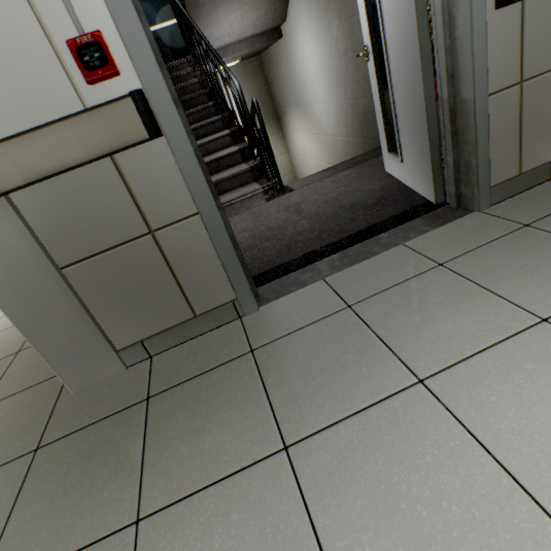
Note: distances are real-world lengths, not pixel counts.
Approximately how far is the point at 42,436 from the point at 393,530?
4.83 feet

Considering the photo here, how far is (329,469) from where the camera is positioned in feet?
3.32

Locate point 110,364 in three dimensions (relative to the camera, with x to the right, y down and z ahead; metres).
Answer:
(-0.83, 0.44, 1.66)

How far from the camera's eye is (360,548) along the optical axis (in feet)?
2.76

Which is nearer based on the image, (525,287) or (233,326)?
(525,287)

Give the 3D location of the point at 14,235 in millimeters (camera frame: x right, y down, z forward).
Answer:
(-1059, -165, 1293)

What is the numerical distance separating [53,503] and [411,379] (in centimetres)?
133

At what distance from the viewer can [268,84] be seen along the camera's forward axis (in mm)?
6870

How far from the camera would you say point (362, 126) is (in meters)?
4.18

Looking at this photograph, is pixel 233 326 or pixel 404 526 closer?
pixel 404 526

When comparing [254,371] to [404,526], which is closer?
[404,526]

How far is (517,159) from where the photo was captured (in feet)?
6.16

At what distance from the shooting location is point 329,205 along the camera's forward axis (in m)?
2.72

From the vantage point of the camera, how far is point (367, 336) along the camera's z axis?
1396mm

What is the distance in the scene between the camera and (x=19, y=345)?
7.61 ft

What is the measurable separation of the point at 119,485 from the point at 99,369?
0.65m

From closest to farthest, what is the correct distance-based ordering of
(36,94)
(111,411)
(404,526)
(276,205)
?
(404,526), (36,94), (111,411), (276,205)

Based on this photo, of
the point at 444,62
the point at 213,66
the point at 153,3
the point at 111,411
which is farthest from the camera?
the point at 153,3

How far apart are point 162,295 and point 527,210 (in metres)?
1.97

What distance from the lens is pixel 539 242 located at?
155cm

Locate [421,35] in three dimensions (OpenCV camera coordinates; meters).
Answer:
(0.76, -1.26, 1.67)

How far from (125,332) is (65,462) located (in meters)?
0.56

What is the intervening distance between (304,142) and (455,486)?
633 cm
